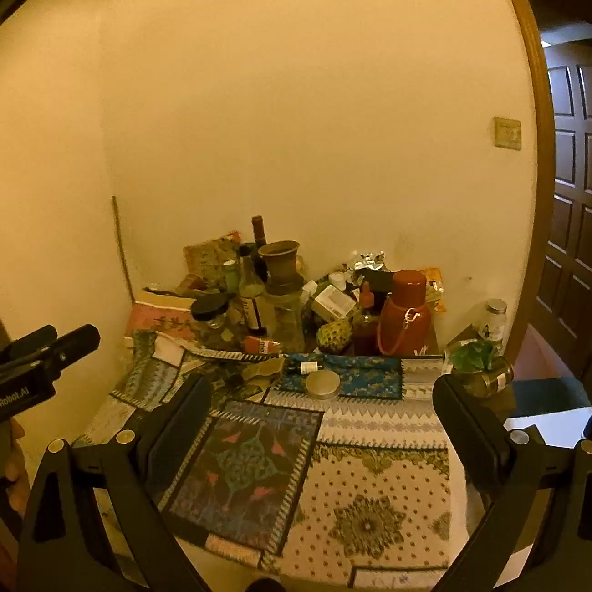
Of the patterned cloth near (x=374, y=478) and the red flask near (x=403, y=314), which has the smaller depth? The patterned cloth, it seems.
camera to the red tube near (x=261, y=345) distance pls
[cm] The red tube near (x=261, y=345) sits about 58.5 cm away.
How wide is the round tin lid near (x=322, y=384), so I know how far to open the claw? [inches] I'd put it at 2.7 in.
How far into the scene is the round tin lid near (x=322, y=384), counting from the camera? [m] About 0.522 m.
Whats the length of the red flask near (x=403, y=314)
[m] About 0.163 m, I think.
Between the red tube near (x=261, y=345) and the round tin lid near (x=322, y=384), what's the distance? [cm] About 15.8 cm.
